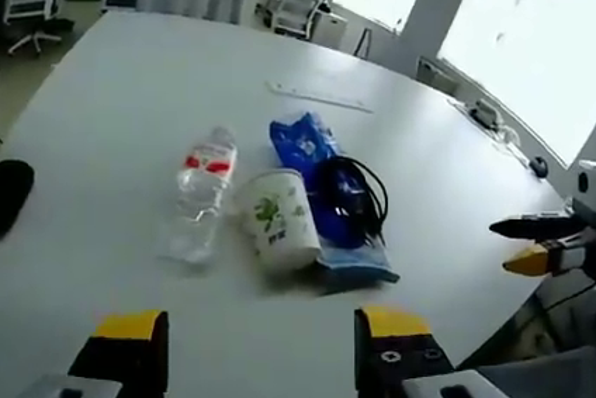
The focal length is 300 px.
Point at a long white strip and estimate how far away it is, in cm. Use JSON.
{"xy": [321, 97], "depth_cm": 65.5}
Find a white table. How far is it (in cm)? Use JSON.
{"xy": [127, 87], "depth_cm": 44.6}
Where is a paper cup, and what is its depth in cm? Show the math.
Position in the image: (279, 218)
Edge pixels: (264, 173), (291, 270)
Span in the image = sqrt((291 - 264)**2 + (270 - 173)**2) = 101 px
Actual span ~ 9.2 cm
Distance from the camera = focal length * actual span / span in the image = 300 * 9.2 / 101 = 27.3 cm
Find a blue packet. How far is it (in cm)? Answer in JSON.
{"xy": [309, 146], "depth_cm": 39.2}
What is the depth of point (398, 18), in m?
2.971
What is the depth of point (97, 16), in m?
3.127
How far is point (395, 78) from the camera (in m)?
1.212
